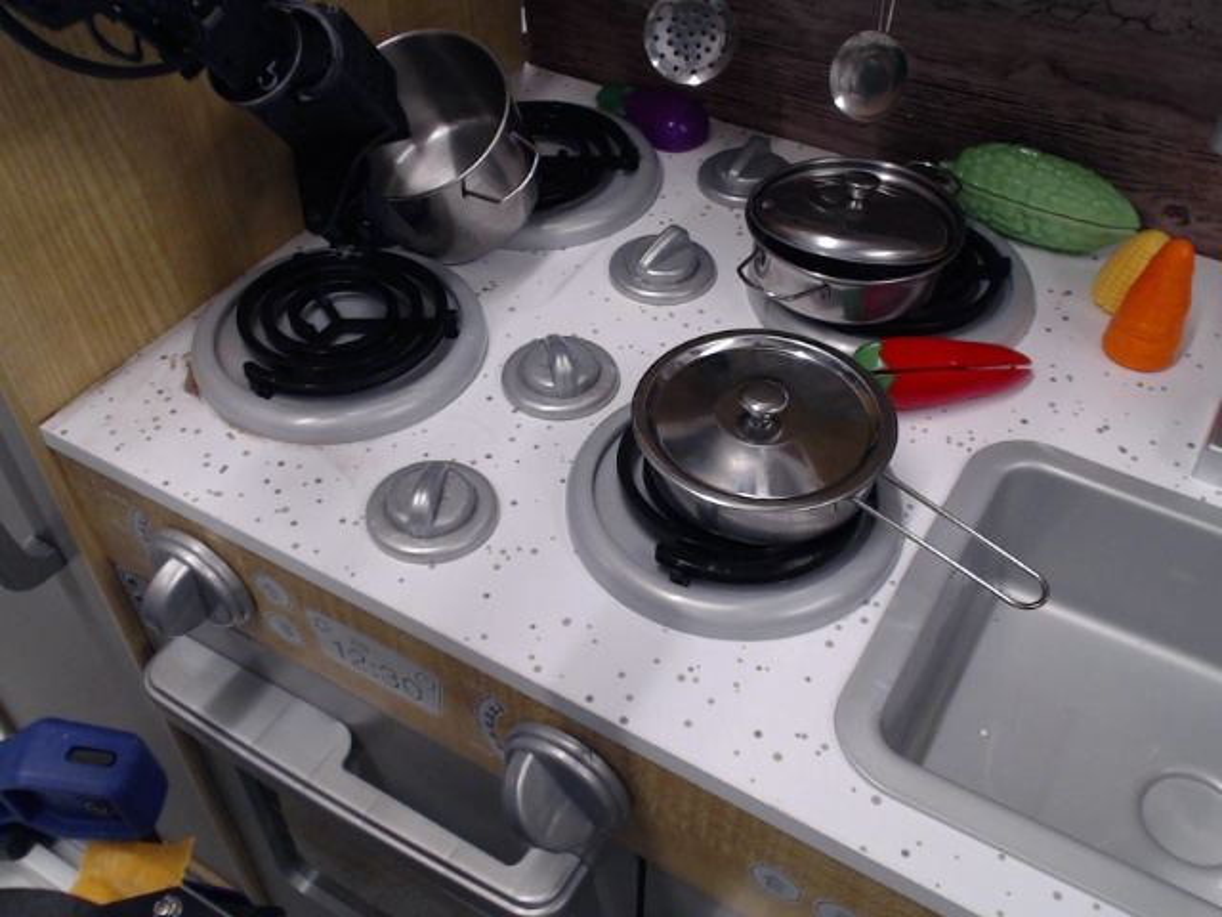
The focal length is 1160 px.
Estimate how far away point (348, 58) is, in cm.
43.6
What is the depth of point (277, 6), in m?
0.43
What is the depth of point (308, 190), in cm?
48.1
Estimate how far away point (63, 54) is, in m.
0.33
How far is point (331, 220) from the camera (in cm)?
47.7
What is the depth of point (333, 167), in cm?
48.0
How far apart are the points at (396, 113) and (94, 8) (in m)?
0.17
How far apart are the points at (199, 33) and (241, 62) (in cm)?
1.7
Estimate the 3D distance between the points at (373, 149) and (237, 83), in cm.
6.5
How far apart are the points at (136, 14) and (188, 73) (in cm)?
7.1
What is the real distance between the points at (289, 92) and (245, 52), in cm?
2.4
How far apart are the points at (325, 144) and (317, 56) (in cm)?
4.6
